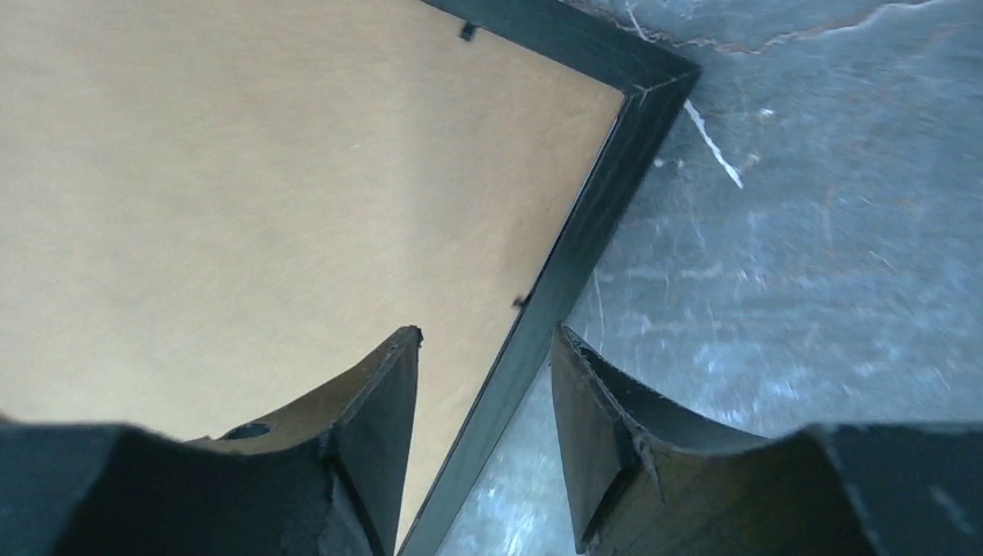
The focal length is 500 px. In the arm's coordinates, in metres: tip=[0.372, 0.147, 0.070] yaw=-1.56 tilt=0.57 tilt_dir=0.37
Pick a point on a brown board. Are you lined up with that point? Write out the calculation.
Brown board: pixel (295, 167)
Spot straight below the gripper: (513, 280)
Error right in the image ~ -0.086 m
Error up in the image ~ 0.041 m
Image right, in the arm's axes = (cos(yaw), sin(yaw)) = (cos(-1.56), sin(-1.56)) = (0.011, -1.000)
Image up, in the arm's axes = (-sin(yaw), cos(yaw)) = (1.000, 0.011)
Move = error right * image right + error up * image up = -0.086 * (0.011, -1.000) + 0.041 * (1.000, 0.011) = (0.040, 0.086) m
Goal = tip + move = (0.372, 0.147) + (0.040, 0.086) = (0.412, 0.233) m
Length of the move = sqrt(0.040**2 + 0.086**2) = 0.095 m
Lined up (within 0.02 m)? 0.095 >= 0.02, so no
